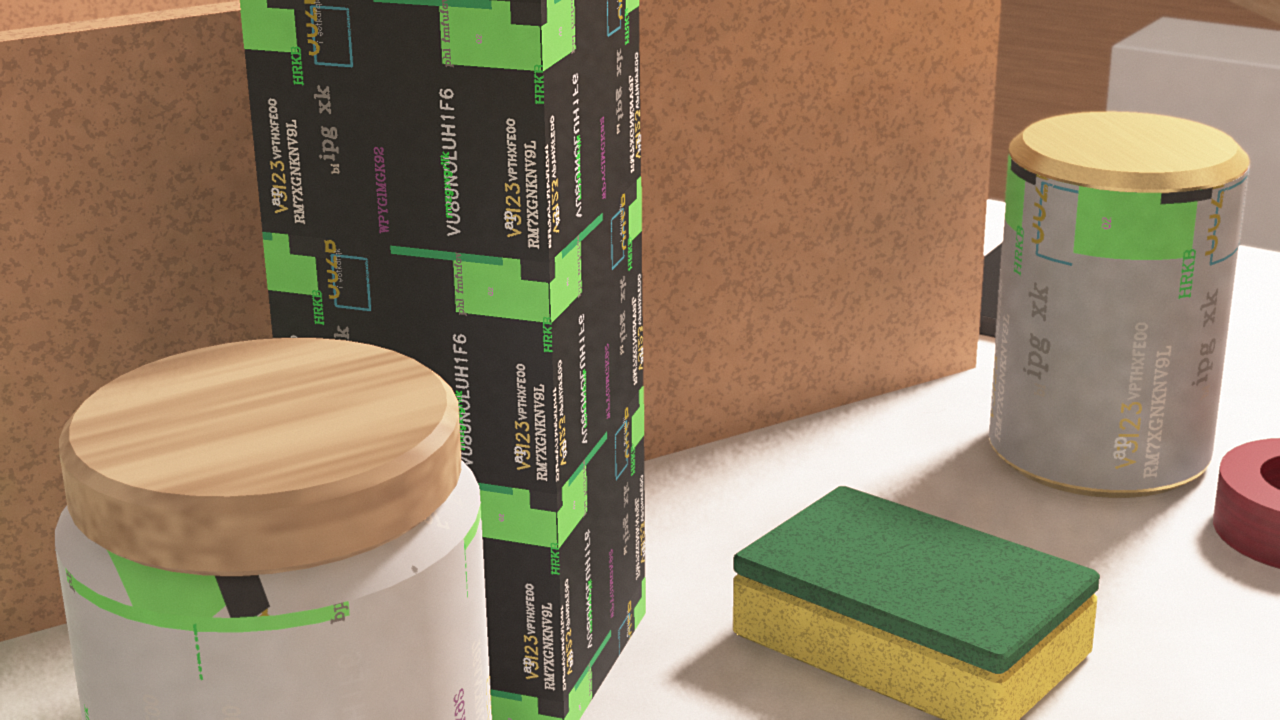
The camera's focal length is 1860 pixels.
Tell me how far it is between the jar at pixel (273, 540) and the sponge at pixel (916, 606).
23.0 centimeters

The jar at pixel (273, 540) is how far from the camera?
30.5 centimeters

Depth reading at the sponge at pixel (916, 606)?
48.9 centimeters

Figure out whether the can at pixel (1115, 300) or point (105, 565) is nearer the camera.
point (105, 565)

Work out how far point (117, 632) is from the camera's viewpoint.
31.5 centimeters

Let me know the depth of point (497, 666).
47.6 centimeters

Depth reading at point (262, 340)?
36.3 centimeters

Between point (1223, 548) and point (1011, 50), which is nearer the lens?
point (1223, 548)

